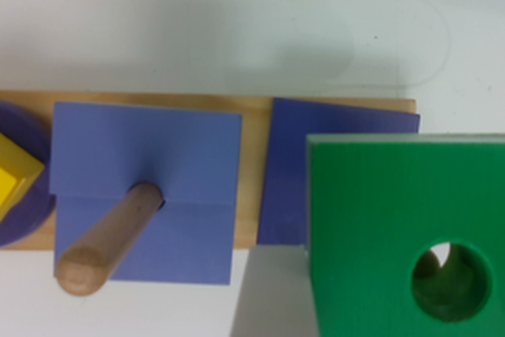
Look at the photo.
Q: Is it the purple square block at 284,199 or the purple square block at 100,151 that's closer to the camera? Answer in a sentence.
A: The closer one is the purple square block at 100,151.
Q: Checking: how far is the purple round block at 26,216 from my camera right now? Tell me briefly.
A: About 28.6cm from the camera.
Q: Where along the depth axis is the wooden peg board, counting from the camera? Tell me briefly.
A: Close to 31.3cm.
